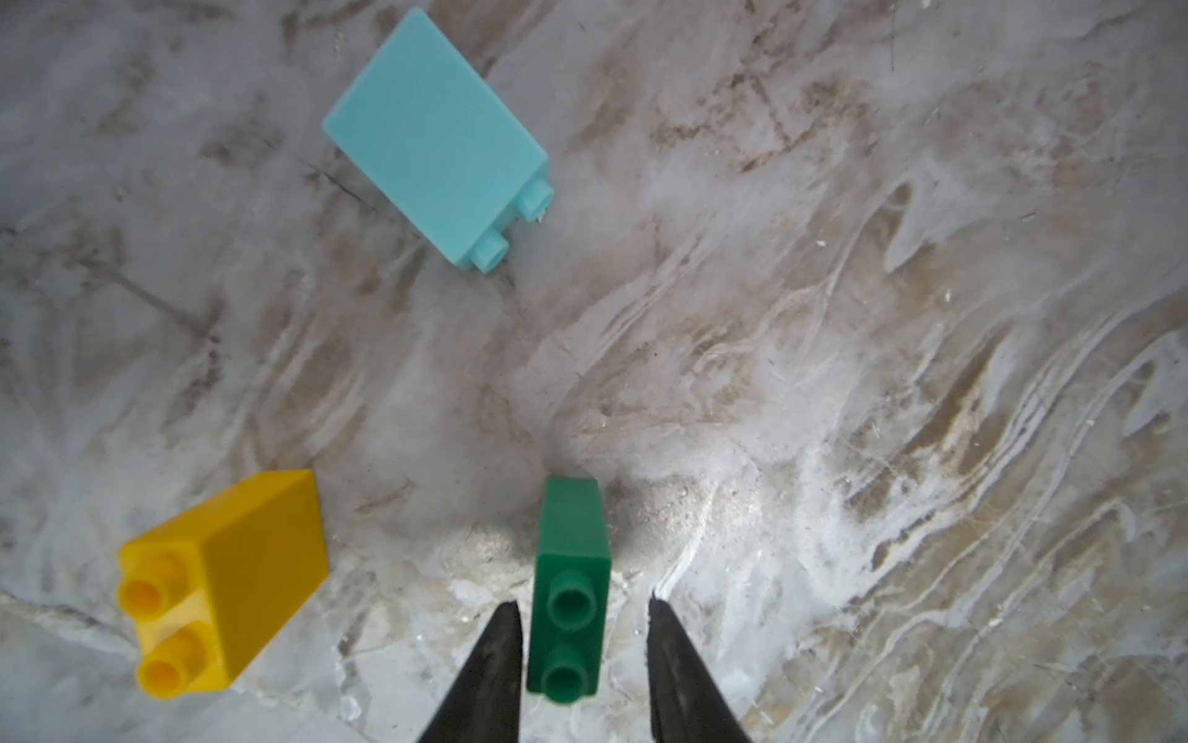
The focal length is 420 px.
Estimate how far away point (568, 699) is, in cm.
8.2
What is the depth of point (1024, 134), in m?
0.115
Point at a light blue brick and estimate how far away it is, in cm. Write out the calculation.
Position in the image: (427, 130)
Opposite edges: (390, 199), (496, 96)
Apparent size = √((496 − 390)² + (199 − 96)²) = 148 px
Actual size ≈ 3.2 cm
Distance = focal length × actual size ÷ apparent size = 420 × 3.2 ÷ 148 = 9.1 cm
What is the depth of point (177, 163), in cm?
10.6
